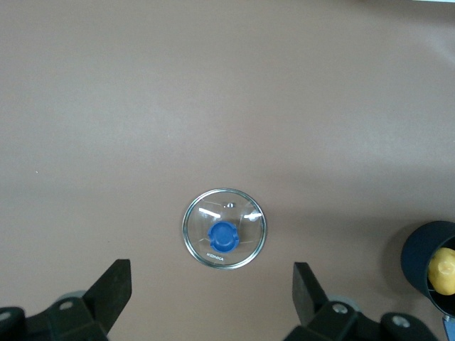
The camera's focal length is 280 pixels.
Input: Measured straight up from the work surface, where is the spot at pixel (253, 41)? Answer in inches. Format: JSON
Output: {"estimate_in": 0.0}
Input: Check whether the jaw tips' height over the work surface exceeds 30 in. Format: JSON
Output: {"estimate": false}
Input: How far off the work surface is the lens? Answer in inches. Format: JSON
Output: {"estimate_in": 22.1}
